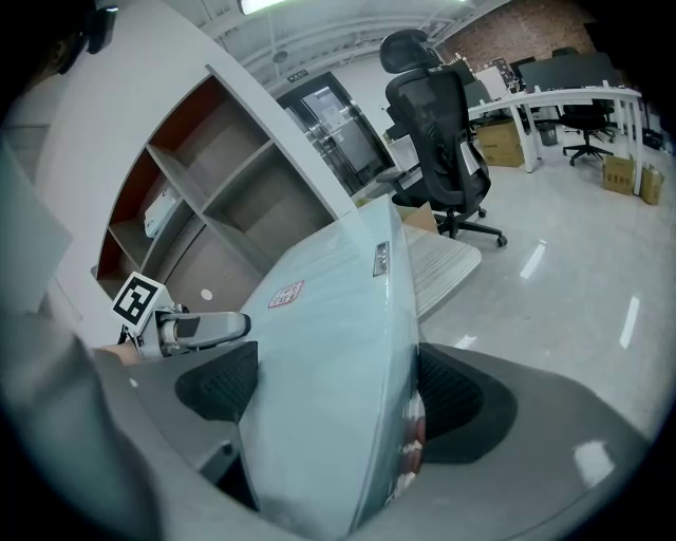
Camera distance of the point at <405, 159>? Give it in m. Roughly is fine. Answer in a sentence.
The point at <405, 159> lies at roughly 2.77 m from the camera.
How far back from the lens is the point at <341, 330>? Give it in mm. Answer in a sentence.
The camera sees the point at <341, 330> at a depth of 81 mm.
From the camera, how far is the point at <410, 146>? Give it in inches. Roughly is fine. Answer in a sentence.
From where the picture was taken, the point at <410, 146> is about 105 in away.
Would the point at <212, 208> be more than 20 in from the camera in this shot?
no
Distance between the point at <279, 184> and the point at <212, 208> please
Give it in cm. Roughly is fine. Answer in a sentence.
The vector from the point at <279, 184> to the point at <212, 208> has a length of 21 cm.
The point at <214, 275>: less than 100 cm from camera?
yes
